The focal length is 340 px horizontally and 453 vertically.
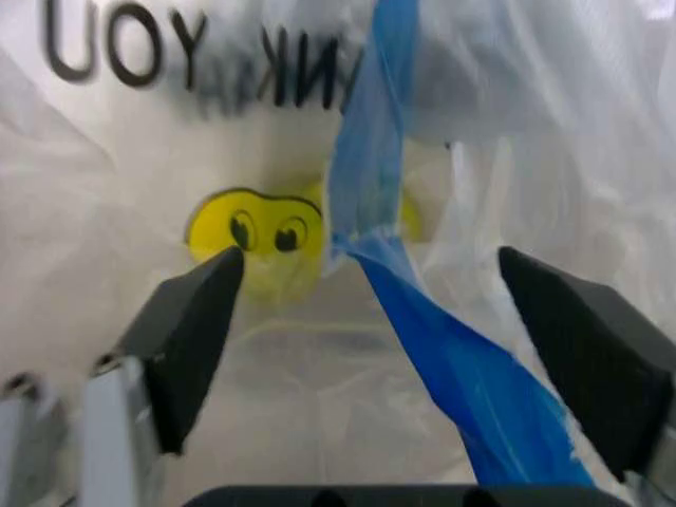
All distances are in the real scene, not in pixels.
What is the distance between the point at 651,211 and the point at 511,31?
12.0cm

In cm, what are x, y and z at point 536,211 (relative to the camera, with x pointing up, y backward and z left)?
(1.9, -20.4, -12.1)

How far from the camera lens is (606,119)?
173 millimetres

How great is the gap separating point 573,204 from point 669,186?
54 mm

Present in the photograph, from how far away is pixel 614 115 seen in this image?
6.71 inches

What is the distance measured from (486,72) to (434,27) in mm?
34

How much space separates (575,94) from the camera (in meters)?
0.171

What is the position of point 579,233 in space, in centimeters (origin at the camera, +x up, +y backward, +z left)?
(0.9, -20.1, -14.5)

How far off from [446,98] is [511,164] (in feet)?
0.159

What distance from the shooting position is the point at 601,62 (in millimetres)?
162

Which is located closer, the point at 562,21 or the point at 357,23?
the point at 562,21

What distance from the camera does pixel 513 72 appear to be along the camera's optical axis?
18.3 cm

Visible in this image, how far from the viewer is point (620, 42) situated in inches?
6.18

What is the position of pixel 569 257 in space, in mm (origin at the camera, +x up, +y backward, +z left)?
(-2, -207, -144)

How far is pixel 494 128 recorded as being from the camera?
0.654 ft

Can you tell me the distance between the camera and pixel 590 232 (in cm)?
19.9

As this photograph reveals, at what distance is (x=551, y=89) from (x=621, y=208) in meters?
0.070

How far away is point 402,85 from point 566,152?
9.4 centimetres

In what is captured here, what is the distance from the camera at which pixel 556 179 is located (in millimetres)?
194
